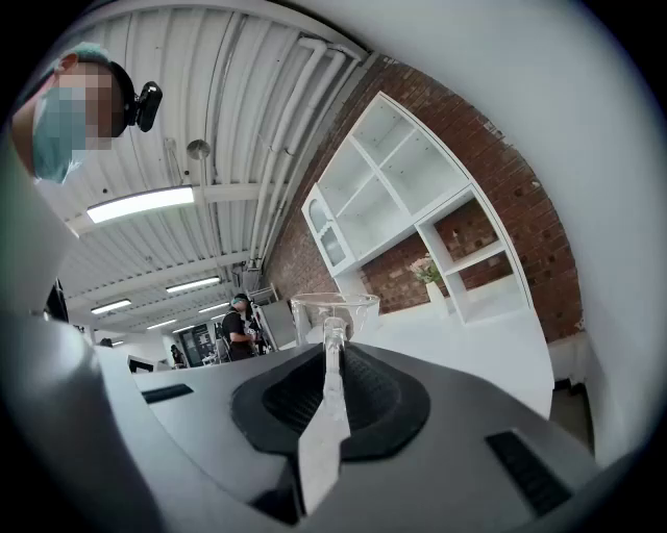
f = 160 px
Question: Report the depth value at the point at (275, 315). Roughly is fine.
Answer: 281 cm.

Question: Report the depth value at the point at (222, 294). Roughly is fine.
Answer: 405 cm.

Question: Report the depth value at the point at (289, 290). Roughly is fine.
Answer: 295 cm.

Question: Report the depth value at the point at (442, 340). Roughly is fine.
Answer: 60 cm.

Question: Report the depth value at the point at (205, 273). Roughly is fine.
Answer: 328 cm.

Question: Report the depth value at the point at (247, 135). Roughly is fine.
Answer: 127 cm.

